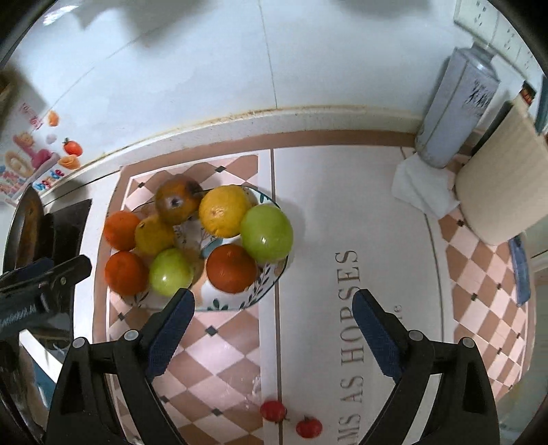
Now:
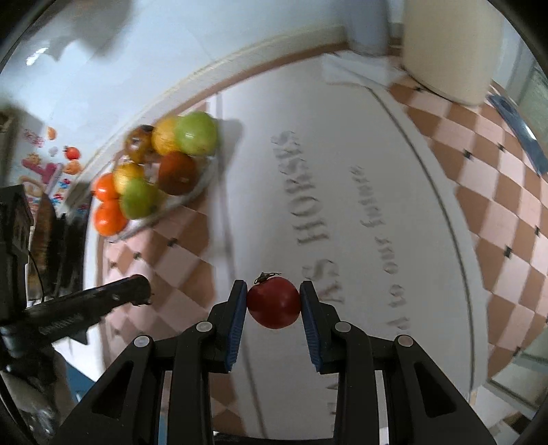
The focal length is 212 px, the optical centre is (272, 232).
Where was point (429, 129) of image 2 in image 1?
[456, 272]
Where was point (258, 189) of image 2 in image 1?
[315, 308]
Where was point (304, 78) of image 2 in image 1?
[371, 177]
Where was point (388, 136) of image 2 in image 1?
[428, 277]
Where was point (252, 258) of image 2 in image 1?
[301, 367]
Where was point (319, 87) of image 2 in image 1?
[384, 199]
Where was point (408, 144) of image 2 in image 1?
[438, 287]
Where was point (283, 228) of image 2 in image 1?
[332, 348]
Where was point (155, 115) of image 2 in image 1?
[186, 143]
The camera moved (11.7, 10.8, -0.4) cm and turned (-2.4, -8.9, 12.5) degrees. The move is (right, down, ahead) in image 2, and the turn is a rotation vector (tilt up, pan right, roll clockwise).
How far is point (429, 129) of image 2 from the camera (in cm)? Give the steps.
Match in image 1: (456, 272)
Lens distortion: too large to triangulate
Depth ≈ 17.4 cm
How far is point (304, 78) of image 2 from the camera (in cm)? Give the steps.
Match in image 1: (371, 177)
Lens distortion: too large to triangulate
Depth ≈ 25.6 cm
